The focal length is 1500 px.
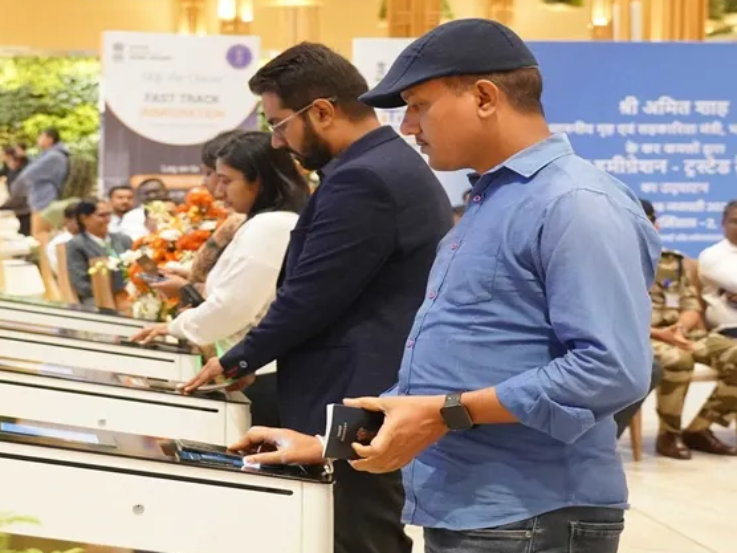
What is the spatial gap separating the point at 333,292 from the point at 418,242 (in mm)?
201

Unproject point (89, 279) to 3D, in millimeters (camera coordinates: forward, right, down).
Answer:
(8760, -1642, 17)

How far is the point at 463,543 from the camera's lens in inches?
82.0

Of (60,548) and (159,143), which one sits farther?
(159,143)

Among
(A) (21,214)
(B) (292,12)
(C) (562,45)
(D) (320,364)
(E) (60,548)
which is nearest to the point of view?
(E) (60,548)

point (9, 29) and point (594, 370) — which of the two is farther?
point (9, 29)

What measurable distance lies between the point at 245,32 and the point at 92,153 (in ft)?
14.9

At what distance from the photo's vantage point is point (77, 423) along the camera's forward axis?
320 centimetres

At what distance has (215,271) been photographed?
371 cm

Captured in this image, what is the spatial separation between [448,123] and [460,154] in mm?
50

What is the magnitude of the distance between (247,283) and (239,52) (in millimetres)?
7136

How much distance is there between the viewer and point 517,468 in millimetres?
2067

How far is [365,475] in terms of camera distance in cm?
303

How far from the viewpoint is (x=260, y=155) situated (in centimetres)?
383

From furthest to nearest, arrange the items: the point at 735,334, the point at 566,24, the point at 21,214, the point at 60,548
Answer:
1. the point at 566,24
2. the point at 21,214
3. the point at 735,334
4. the point at 60,548

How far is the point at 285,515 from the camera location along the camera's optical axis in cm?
237

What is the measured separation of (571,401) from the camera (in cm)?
193

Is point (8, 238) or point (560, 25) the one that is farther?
point (560, 25)

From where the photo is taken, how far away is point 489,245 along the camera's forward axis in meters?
2.06

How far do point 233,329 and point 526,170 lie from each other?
5.64 ft

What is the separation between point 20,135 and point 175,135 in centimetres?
1449

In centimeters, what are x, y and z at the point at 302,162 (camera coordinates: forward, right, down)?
(324, -14, -25)

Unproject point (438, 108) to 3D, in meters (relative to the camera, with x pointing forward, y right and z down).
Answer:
(2.07, 0.09, -0.23)
